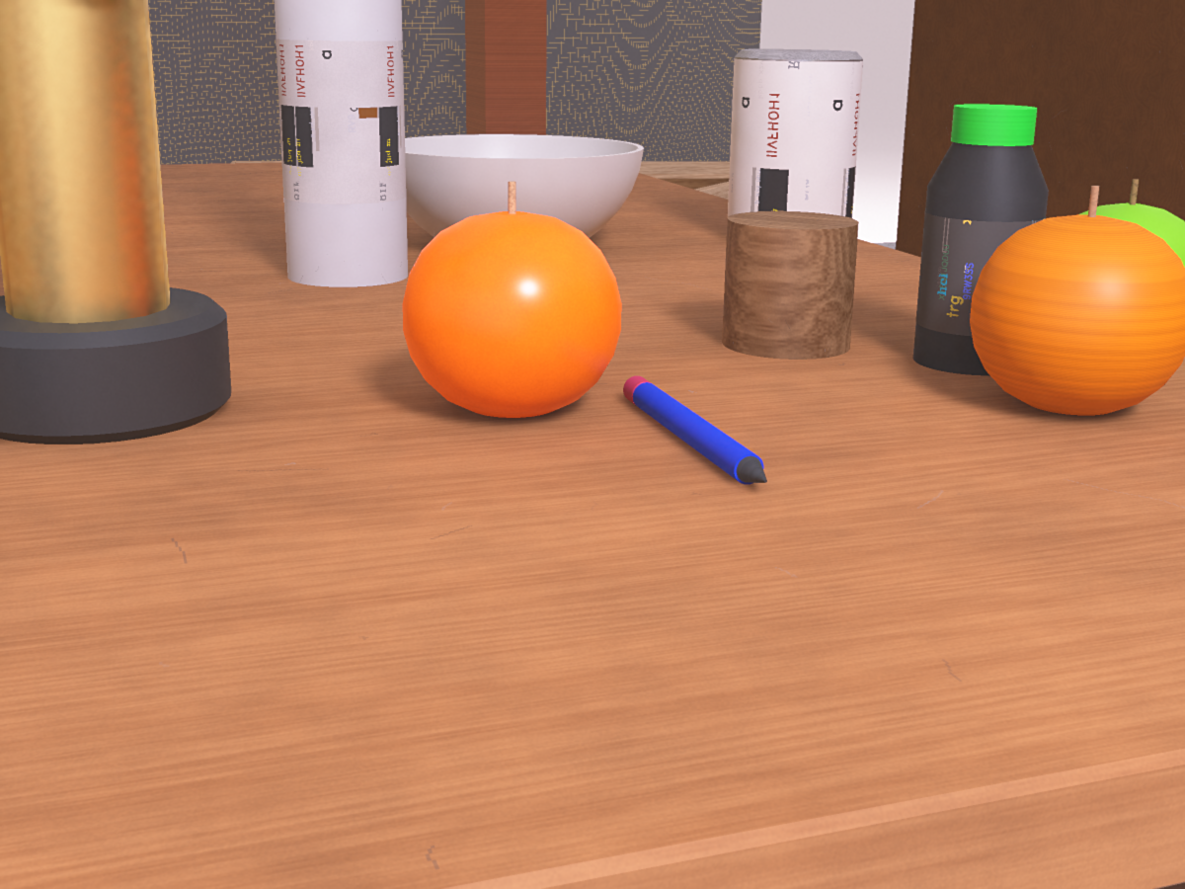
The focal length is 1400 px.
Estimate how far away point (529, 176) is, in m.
0.72
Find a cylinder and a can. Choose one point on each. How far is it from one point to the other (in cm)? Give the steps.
Cylinder: at (789, 283), depth ~ 54.4 cm
Can: at (794, 130), depth ~ 79.0 cm
Offset in the image plane ~ 12.0 cm
Depth offset = 79.0 - 54.4 = 24.6 cm
Total distance = sqrt(offset in the image plane**2 + depth offset**2) = sqrt(12.0**2 + 24.6**2) = 27.4 cm
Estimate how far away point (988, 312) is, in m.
0.47
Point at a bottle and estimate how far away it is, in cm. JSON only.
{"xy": [972, 224], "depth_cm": 51.8}
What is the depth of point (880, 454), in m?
0.43
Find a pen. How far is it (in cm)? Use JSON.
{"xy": [696, 432], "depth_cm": 42.9}
